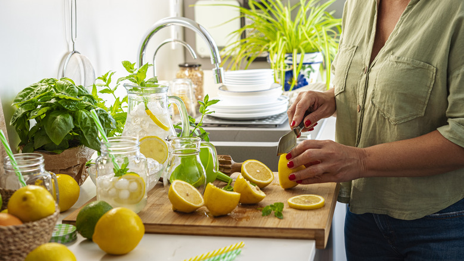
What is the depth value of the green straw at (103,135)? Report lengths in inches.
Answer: It's 52.3 inches away.
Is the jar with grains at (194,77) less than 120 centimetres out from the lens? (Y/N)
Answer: N
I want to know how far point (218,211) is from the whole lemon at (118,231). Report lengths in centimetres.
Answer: It comes to 20.5 centimetres.
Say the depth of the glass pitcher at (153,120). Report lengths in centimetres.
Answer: Its depth is about 151.8 centimetres.
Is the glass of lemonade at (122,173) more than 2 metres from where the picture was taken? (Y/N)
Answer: N
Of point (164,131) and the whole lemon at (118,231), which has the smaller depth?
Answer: The whole lemon at (118,231), I think.
